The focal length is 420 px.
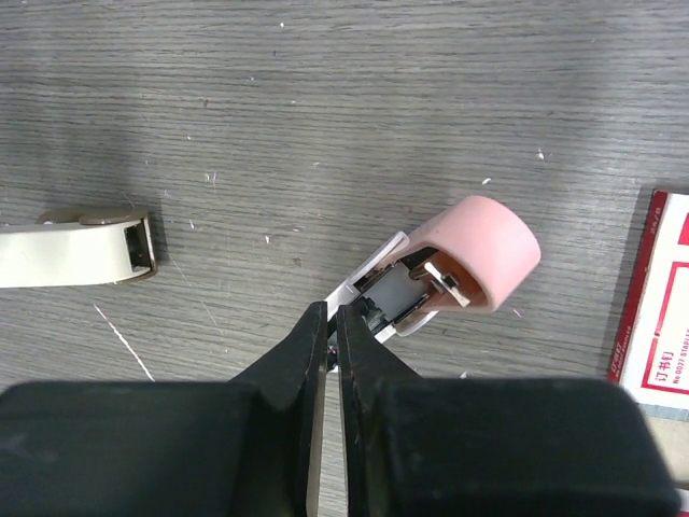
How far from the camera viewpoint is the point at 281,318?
18.1 centimetres

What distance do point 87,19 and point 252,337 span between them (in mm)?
145

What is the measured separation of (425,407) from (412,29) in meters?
0.14

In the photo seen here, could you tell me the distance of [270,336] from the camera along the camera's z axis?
7.27 inches

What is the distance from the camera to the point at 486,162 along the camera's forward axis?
14.3cm

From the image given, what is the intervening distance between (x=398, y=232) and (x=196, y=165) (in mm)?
86

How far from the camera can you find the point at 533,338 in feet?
0.51

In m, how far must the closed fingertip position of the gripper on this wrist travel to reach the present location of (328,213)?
0.04

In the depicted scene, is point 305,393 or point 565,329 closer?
point 305,393

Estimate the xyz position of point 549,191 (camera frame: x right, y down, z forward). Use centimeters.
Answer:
(7.0, -2.4, 14.0)

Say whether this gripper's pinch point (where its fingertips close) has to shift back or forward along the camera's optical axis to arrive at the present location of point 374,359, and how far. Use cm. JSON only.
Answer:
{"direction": "back", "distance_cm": 5.6}

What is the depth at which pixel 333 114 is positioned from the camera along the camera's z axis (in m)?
0.15

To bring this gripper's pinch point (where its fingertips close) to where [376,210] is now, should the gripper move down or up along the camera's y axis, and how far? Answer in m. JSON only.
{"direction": "up", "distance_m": 0.037}

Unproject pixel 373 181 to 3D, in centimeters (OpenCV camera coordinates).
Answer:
(1.3, -3.0, 15.4)

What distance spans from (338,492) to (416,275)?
126 millimetres

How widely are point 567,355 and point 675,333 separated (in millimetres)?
34

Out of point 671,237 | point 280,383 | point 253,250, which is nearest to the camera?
point 280,383

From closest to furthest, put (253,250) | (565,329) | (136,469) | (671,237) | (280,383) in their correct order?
(136,469) → (280,383) → (671,237) → (565,329) → (253,250)

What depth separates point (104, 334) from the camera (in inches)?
8.27

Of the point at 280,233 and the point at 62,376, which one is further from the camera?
the point at 62,376

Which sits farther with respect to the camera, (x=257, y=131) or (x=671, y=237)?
(x=257, y=131)

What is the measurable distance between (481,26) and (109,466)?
0.487 ft

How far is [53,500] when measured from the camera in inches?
1.14

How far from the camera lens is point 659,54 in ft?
0.40

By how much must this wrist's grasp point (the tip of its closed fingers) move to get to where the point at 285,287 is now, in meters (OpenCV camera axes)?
(-0.020, -0.008, 0.026)

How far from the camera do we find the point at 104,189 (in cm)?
18.6

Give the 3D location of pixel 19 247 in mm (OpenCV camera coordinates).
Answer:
(-120, -6, 157)
